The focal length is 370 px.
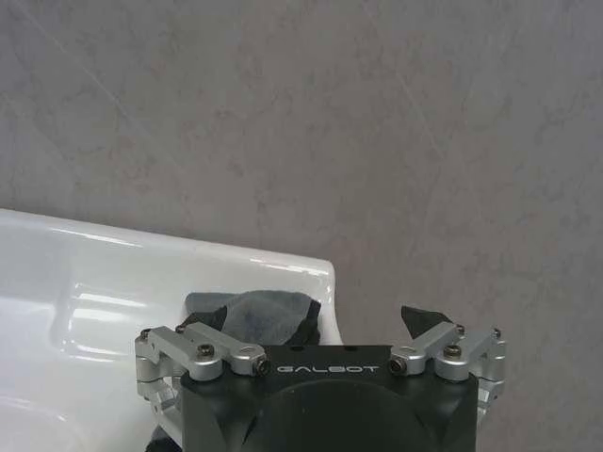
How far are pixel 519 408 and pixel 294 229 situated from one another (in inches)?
15.57

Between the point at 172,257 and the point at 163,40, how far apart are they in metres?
0.168

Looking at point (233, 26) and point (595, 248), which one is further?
point (595, 248)

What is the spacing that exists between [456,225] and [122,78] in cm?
32.3

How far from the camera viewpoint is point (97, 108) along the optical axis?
28.2cm

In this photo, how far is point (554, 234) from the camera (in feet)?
1.229

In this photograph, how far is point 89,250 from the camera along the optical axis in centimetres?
29.3

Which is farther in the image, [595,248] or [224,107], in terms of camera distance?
[595,248]

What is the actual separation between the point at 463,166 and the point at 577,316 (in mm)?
249

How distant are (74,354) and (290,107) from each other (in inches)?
9.71

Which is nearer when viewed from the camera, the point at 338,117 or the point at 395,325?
the point at 338,117

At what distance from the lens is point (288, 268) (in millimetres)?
320

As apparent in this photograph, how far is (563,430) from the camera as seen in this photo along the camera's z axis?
1.619ft

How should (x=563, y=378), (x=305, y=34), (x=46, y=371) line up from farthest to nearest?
1. (x=563, y=378)
2. (x=305, y=34)
3. (x=46, y=371)

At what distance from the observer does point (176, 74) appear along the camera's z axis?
0.279 metres

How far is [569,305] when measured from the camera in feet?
1.352

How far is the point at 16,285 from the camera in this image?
291 millimetres

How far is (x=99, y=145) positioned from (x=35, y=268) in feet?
0.364

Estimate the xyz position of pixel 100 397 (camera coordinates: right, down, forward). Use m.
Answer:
(-0.125, 0.108, 0.232)

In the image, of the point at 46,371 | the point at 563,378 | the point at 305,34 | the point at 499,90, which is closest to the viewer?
the point at 46,371

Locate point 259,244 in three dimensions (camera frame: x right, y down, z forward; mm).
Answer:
(-34, 15, 341)

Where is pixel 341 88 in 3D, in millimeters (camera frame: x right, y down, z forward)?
(37, -114, 298)

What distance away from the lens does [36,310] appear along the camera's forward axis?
0.292 metres
